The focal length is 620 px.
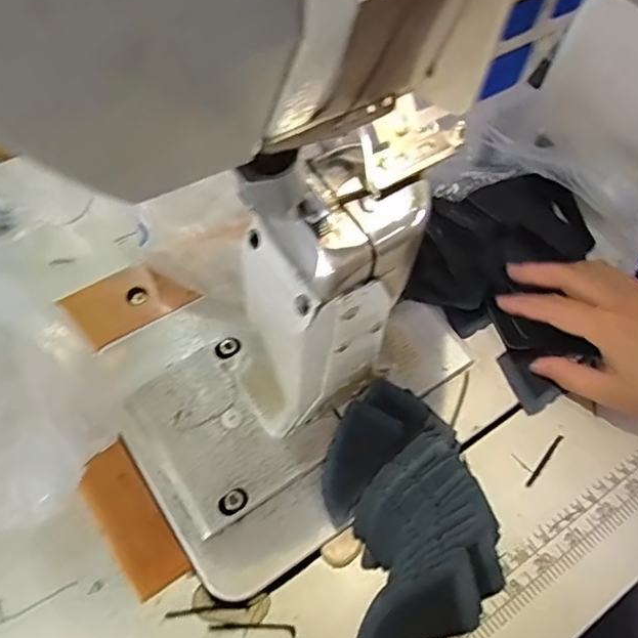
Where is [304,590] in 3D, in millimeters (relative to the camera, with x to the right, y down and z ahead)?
(-7, 150, 344)

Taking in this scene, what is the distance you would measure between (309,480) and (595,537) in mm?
171

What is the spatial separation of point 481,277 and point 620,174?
125 millimetres

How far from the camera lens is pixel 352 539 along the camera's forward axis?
0.357 m

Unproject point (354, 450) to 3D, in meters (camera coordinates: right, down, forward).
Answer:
(0.021, 0.077, 0.363)

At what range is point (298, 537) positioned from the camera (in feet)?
1.182

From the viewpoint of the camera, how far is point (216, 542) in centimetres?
35.4

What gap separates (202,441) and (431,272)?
0.593 ft

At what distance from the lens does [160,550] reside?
356 millimetres

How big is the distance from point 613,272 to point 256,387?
23.6 cm

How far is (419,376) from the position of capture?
1.299ft

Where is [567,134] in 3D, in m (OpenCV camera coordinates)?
(0.174, -0.129, 0.420)

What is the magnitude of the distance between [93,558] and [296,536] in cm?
11.3

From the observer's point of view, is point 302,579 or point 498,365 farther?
point 498,365

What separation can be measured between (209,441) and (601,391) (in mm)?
237

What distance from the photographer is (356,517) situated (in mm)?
353

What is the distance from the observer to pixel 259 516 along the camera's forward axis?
36.2 cm

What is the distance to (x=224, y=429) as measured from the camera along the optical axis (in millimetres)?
373

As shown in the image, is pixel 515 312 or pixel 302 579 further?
pixel 515 312

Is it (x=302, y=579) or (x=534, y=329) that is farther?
(x=534, y=329)

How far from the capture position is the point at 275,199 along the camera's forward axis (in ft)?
0.693
